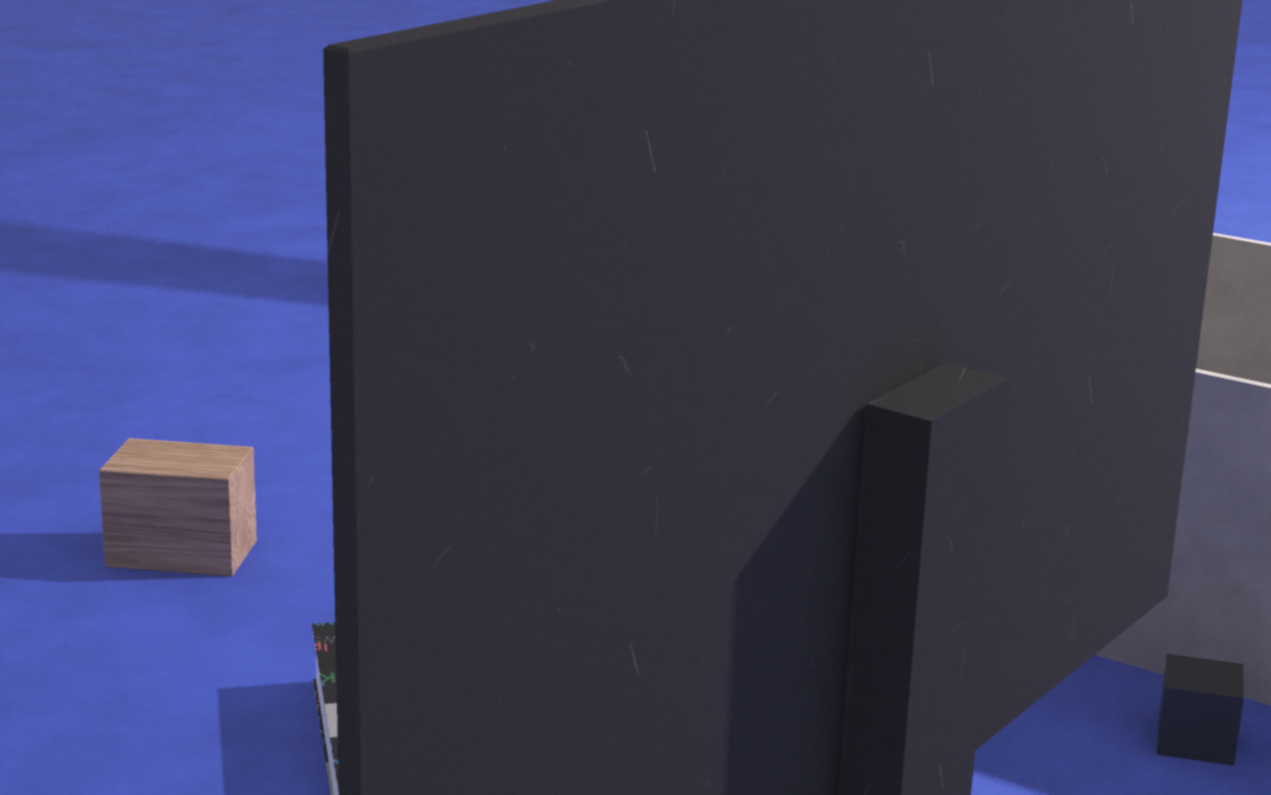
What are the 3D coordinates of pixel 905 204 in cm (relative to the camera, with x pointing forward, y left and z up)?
(71.3, -8.9, 6.4)

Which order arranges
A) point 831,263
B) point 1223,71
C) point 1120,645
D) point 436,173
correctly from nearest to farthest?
point 436,173
point 831,263
point 1223,71
point 1120,645

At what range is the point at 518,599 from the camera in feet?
1.93

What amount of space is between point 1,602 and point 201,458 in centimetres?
13.5

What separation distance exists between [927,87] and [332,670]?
0.49m

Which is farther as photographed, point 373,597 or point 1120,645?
point 1120,645

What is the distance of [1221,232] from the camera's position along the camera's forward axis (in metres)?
1.98

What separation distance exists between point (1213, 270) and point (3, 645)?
749mm

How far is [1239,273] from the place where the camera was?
1334mm

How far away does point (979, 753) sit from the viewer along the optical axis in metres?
1.07

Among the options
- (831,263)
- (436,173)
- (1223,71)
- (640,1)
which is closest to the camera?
(436,173)

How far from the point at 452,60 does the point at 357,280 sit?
0.189ft

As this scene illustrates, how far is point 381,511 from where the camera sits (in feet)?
1.75

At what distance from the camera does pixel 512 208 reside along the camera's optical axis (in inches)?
21.53

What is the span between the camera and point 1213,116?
91.6 centimetres

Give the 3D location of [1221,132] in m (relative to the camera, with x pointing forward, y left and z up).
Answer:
(0.927, -0.251, 0.113)

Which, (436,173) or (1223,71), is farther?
(1223,71)

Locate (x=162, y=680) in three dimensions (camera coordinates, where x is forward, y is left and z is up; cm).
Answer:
(111.3, 24.3, -14.5)

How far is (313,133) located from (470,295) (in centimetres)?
173.1

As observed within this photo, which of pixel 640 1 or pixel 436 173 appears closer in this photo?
pixel 436 173

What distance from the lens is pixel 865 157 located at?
685 mm

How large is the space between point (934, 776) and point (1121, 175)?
0.25m

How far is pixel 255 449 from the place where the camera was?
55.62 inches
